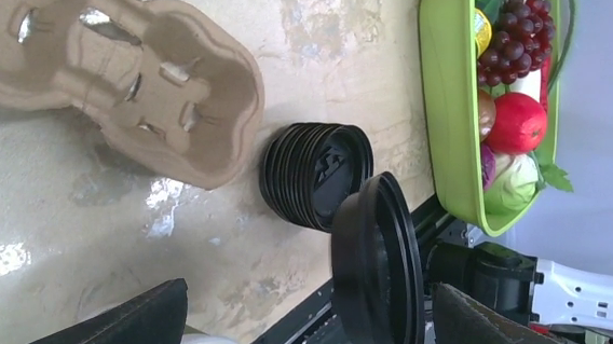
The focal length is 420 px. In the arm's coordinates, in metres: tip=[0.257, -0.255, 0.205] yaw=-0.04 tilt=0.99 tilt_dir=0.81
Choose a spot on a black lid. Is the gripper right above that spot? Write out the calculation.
Black lid: pixel (375, 252)
Where the gripper would land: (111, 219)
Error right in the picture ≈ 0.028 m
Error up in the picture ≈ 0.009 m, ignoring height (the point only appears below the landing spot because of the viewpoint)
Picture right, in the arm's axes = (cos(yaw), sin(yaw)) = (cos(-0.04), sin(-0.04)) = (0.999, -0.040)
Picture up, in the arm's axes = (-sin(yaw), cos(yaw)) = (0.040, 0.999)
Move = error right · picture right + error up · picture up = 0.028 · (0.999, -0.040) + 0.009 · (0.040, 0.999) = (0.028, 0.008) m
Target = tip + move = (0.257, -0.255) + (0.028, 0.008) = (0.285, -0.247) m
Distance to move = √(0.028² + 0.008²) = 0.029 m
Lined up (within 0.02 m)? 0.029 ≥ 0.02, so no
